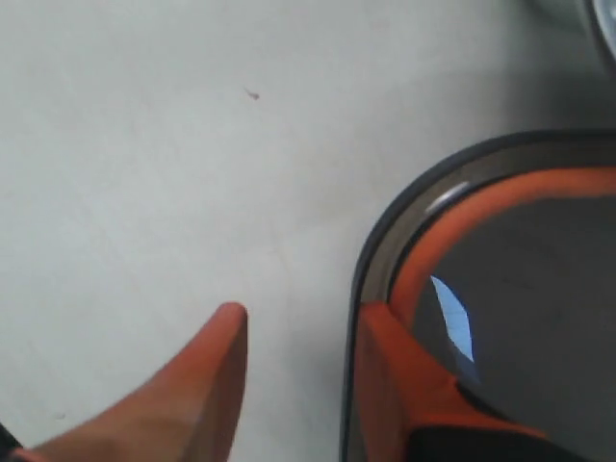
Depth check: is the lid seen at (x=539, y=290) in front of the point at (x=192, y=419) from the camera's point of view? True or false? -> false
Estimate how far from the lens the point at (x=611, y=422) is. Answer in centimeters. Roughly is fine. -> approx. 17 cm
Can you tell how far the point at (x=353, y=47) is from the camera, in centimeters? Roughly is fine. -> approx. 13 cm
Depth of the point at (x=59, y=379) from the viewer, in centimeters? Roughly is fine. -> approx. 20 cm
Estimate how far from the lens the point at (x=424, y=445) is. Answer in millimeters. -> approx. 64 mm
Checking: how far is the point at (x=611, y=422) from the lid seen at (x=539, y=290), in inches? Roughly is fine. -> approx. 3 in
